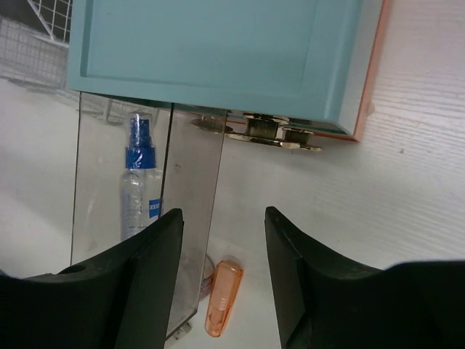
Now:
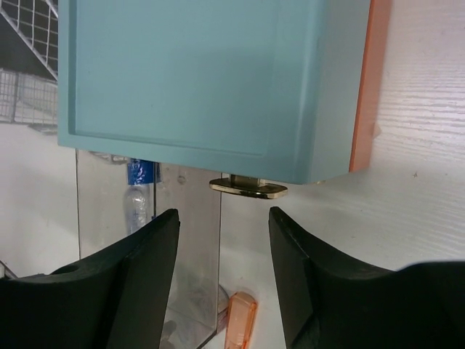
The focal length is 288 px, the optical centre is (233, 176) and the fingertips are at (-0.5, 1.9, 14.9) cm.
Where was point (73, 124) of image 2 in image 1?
[84, 67]
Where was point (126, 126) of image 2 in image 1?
[146, 69]
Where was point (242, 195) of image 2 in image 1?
[255, 142]
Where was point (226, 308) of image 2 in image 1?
[211, 275]
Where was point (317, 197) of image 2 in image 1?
[306, 168]
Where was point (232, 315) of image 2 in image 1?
[217, 281]
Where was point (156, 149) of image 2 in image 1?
[176, 90]
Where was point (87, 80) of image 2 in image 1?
[107, 23]
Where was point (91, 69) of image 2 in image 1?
[112, 12]
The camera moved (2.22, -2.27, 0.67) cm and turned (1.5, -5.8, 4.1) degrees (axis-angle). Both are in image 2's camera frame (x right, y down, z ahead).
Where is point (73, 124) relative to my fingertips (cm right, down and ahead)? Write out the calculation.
Same point in image 1: (84, 67)
Lens distortion: small
Corrected for the turn = (84, 67) rotated by (-1.5, 5.8, -4.1) degrees = (114, 90)
Parallax in x = 114 − 73 = 41 px
Pixels from centre = 114 − 233 = -119 px
Depth = (focal length × move right − pixels from centre × move ahead) ÷ parallax = (288 × 2.22 − (-119) × 0.67) ÷ 41 = (639.36 − (-79.73)) ÷ 41 = 719.09 ÷ 41 = 17.5 cm
Right of the camera ≈ -9.9 cm
Down from the camera ≈ -3.2 cm
From the fingertips = (right, down, depth) − fingertips = (-9.9, -3.2, 17.5) − (-0.5, 1.9, 14.9) = (-9.4, -5.1, 2.6) cm
Would the fingertips close on that exact spot? no
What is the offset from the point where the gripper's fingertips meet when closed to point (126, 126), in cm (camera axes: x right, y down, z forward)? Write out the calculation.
Same point in image 1: (146, 69)
Lens distortion: small
Corrected for the turn = (146, 69) rotated by (-1.5, 5.8, -4.1) degrees = (171, 85)
Parallax in x = 171 − 126 = 45 px
Pixels from centre = 171 − 233 = -62 px
Depth = (focal length × move right − pixels from centre × move ahead) ÷ parallax = (288 × 2.22 − (-62) × 0.67) ÷ 45 = (639.36 − (-41.54)) ÷ 45 = 680.9 ÷ 45 = 15.1 cm
Right of the camera = (x − centre x) × depth ÷ focal length = (126 − 233) × 15.1 ÷ 288 = -5.6 cm
Down from the camera = (y − centre y) × depth ÷ focal length = (126 − 176) × 15.1 ÷ 288 = -2.6 cm
From the fingertips = (right, down, depth) − fingertips = (-5.6, -2.6, 15.1) − (-0.5, 1.9, 14.9) = (-5.1, -4.5, 0.2) cm
Would the fingertips close on that exact spot? no
